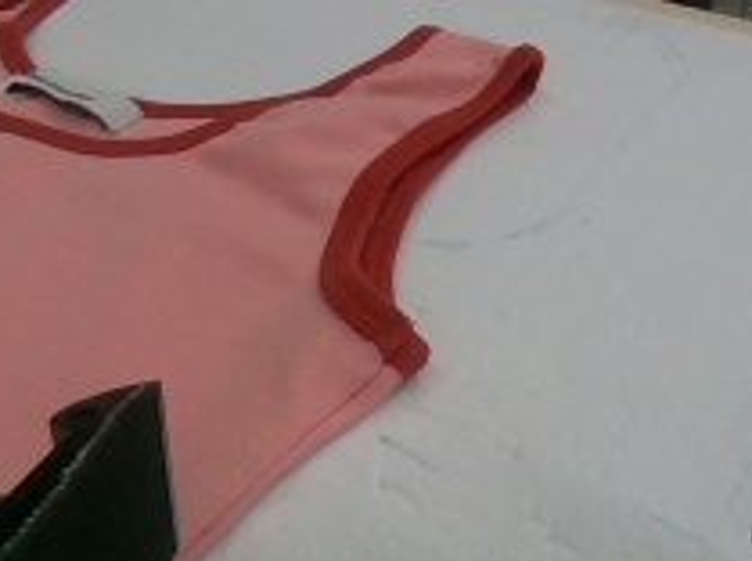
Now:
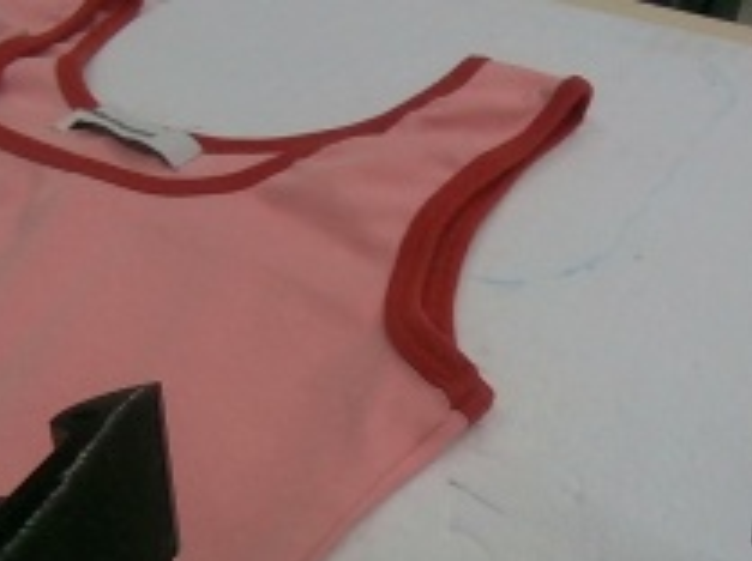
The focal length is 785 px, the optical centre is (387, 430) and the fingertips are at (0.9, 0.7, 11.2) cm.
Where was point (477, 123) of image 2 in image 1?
[425, 90]
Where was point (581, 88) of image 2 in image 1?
[532, 56]
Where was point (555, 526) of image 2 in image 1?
[490, 483]
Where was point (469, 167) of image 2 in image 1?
[415, 131]
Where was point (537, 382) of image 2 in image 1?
[477, 341]
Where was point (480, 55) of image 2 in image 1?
[432, 26]
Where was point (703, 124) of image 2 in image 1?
[655, 95]
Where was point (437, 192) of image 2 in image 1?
[380, 155]
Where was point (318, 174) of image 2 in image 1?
[260, 137]
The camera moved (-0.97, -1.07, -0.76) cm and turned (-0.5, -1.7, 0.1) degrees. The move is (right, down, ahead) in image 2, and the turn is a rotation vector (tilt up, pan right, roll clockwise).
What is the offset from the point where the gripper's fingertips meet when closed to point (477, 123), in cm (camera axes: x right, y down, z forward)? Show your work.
Same point in image 1: (425, 90)
Lens distortion: small
With the camera's turn undone = (425, 90) rotated by (0.5, 1.7, -0.1) degrees = (448, 81)
Shift in y = 81 - 123 = -42 px
Pixels from centre = 81 - 430 = -349 px
Depth = (focal length × move down - pixels from centre × move ahead) / shift = (785 × (-1.07) - (-349) × (-0.76)) / (-42) = (-839.95 - 265.24) / (-42) = -1105.19 / (-42) = 26.3 cm
Right of the camera = (x - centre x) × depth / focal length = (477 - 387) × 26.3 / 785 = 3.0 cm
Down from the camera = (y - centre y) × depth / focal length = (123 - 430) × 26.3 / 785 = -10.3 cm
Offset = (right, down, depth) - fingertips = (3.0, -10.3, 26.3) - (0.9, 0.7, 11.2) = (2.1, -11.0, 15.1) cm
Would closing now pinch that exact spot? no
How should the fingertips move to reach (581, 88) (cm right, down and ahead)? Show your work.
Same point in image 1: (532, 56)
Lens distortion: small
With the camera's turn undone = (532, 56) rotated by (0.5, 1.7, -0.1) degrees = (556, 45)
Shift in y = 45 - 88 = -43 px
Pixels from centre = 45 - 430 = -385 px
Depth = (focal length × move down - pixels from centre × move ahead) / shift = (785 × (-1.07) - (-385) × (-0.76)) / (-43) = (-839.95 - 292.6) / (-43) = -1132.55 / (-43) = 26.3 cm
Right of the camera = (x - centre x) × depth / focal length = (581 - 387) × 26.3 / 785 = 6.5 cm
Down from the camera = (y - centre y) × depth / focal length = (88 - 430) × 26.3 / 785 = -11.5 cm
Offset = (right, down, depth) - fingertips = (6.5, -11.5, 26.3) - (0.9, 0.7, 11.2) = (5.6, -12.2, 15.1) cm
Would closing now pinch that exact spot? no
